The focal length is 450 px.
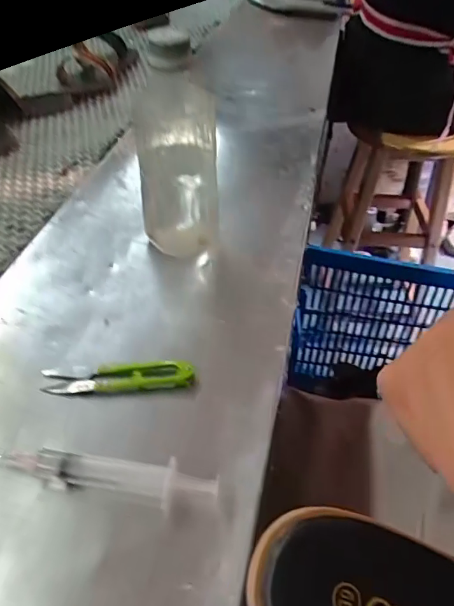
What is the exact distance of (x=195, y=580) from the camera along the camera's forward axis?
23.2cm

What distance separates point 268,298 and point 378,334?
0.801 m

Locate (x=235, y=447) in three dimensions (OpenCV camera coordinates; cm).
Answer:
(0.5, 9.0, 28.2)

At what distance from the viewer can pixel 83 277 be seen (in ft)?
1.263

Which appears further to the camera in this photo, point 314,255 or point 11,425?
point 314,255

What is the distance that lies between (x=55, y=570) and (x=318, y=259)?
0.876m

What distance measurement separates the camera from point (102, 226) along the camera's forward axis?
1.434 feet

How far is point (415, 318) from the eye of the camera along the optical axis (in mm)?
1043

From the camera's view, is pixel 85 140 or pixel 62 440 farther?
pixel 85 140

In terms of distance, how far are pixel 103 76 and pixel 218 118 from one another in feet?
0.807

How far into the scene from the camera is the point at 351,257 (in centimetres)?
100.0

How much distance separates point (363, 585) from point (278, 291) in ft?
0.798

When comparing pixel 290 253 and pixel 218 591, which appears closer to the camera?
pixel 218 591

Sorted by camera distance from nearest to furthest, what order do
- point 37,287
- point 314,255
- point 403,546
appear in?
point 403,546
point 37,287
point 314,255

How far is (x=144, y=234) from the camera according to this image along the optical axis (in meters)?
0.428

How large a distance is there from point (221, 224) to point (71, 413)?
0.237 m

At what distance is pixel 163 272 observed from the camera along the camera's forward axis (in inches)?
15.99

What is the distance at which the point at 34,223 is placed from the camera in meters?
0.494

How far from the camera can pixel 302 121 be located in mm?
620

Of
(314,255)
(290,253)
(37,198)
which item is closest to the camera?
(290,253)

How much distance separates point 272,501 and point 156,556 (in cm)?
20.2

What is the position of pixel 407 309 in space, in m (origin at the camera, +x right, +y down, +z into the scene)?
(0.414, 0.015, 1.032)

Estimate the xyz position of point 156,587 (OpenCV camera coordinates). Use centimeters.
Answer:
(-3.6, 14.4, 22.9)
